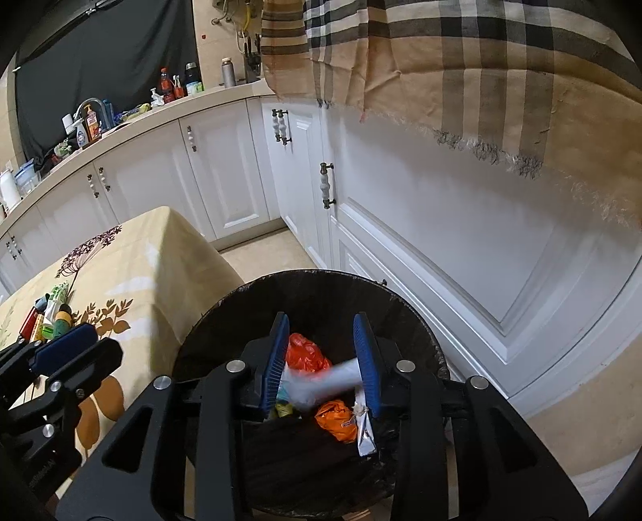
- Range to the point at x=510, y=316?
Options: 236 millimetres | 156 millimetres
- 236 millimetres
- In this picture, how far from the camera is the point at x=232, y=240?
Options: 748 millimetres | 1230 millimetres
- 1230 millimetres
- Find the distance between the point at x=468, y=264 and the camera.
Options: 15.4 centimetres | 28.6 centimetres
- 28.6 centimetres
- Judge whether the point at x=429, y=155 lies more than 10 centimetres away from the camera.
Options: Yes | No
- Yes
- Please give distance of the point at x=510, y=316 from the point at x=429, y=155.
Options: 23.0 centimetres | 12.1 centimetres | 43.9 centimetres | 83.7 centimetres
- 23.0 centimetres
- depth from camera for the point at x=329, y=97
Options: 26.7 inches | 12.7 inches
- 12.7 inches
